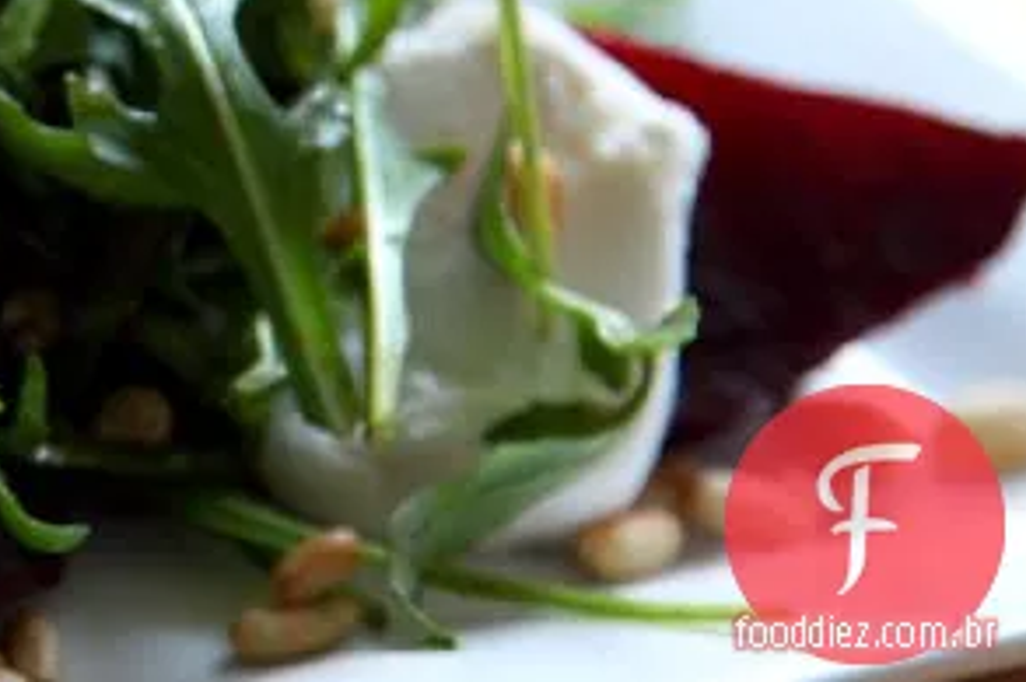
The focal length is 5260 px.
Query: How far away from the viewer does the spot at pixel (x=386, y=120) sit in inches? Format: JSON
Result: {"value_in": 15.7}
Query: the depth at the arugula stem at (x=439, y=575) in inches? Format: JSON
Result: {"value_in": 14.8}
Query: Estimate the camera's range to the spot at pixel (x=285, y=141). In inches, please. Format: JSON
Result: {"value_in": 15.0}
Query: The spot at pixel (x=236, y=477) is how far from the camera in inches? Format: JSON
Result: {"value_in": 15.3}
